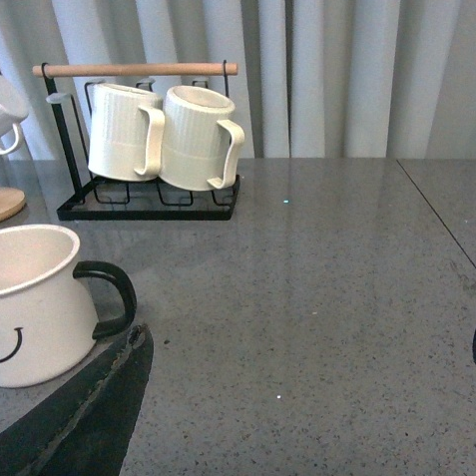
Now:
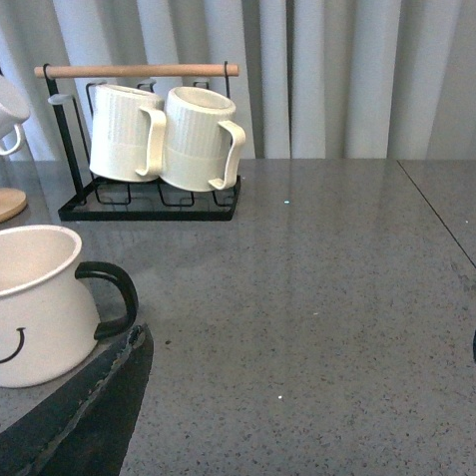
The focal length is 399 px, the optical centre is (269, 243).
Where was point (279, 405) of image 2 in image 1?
[278, 405]
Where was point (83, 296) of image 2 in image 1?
[81, 296]
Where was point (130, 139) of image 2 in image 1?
[128, 138]
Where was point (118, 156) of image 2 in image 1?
[116, 155]
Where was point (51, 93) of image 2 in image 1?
[49, 92]
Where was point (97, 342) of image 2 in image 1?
[95, 342]
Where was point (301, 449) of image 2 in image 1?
[300, 449]
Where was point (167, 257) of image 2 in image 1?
[165, 257]
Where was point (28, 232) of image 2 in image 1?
[26, 231]
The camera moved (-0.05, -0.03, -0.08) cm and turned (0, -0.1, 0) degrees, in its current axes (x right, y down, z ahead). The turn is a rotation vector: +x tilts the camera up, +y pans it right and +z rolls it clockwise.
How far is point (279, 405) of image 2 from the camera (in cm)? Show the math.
In image 1: (278, 405)
Lens distortion: small
Corrected for the turn = (278, 405) rotated by (0, 0.1, 0) degrees = (279, 405)
Shift in x = 279 − 279 = 0 px, too small to triangulate
Estimated depth ≈ 26.5 cm
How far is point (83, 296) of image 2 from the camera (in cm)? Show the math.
In image 1: (81, 296)
Lens distortion: small
Corrected for the turn = (81, 296) rotated by (0, 0.1, 0) degrees = (82, 296)
Shift in x = 82 − 83 = -1 px, too small to triangulate
Estimated depth ≈ 28.1 cm
